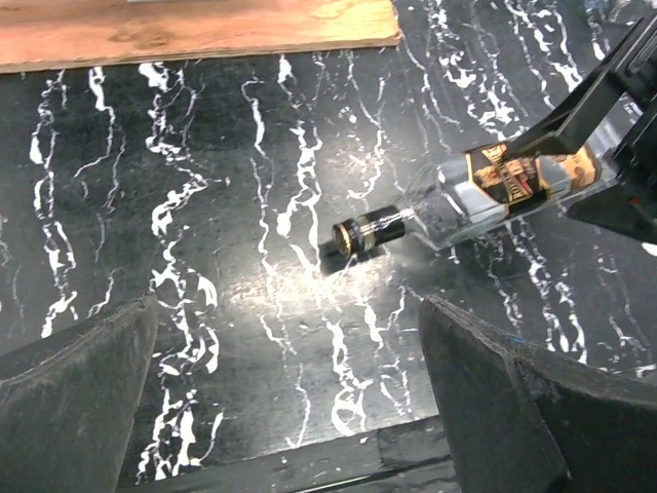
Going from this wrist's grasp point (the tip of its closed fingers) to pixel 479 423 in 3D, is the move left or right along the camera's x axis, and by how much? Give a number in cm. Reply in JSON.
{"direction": "right", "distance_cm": 5.0}

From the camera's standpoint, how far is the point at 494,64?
1.634ft

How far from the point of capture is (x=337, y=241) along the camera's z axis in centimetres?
38.8

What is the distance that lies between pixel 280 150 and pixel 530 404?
0.359m

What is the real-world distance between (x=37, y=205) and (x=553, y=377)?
397 millimetres

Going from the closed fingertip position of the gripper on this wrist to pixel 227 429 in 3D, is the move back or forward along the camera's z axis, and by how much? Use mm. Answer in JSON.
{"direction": "forward", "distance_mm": 189}

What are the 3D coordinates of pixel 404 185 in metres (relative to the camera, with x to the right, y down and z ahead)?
(0.072, -0.058, 0.431)

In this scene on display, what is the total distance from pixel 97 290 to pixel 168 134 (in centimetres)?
15.3

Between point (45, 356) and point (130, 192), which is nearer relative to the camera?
point (45, 356)

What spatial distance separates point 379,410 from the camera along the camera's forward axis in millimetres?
367

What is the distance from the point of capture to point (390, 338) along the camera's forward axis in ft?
1.267

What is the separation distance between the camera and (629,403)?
64 mm

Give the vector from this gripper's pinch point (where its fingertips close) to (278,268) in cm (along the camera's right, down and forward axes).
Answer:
(-2.9, 0.0, 23.4)

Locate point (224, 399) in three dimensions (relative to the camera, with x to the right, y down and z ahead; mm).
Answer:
(-82, 120, 343)

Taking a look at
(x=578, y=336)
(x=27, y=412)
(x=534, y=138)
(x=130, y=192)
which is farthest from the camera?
(x=578, y=336)

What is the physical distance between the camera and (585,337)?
0.426 metres

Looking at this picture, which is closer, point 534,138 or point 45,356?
point 45,356

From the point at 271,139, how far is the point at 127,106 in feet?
0.444

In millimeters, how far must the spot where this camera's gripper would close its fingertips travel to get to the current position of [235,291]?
230

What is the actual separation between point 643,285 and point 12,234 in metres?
0.580

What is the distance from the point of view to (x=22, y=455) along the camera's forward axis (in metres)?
0.069

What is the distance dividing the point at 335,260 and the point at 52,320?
0.236 metres

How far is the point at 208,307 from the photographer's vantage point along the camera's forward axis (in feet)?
1.183

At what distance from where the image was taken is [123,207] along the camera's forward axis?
1.208 ft

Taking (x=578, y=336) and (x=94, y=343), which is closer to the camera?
(x=94, y=343)

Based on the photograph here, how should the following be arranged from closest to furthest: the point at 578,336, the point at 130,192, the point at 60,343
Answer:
the point at 60,343 < the point at 130,192 < the point at 578,336

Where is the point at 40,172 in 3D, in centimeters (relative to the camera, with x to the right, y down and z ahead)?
(-24.8, -6.4, 36.2)
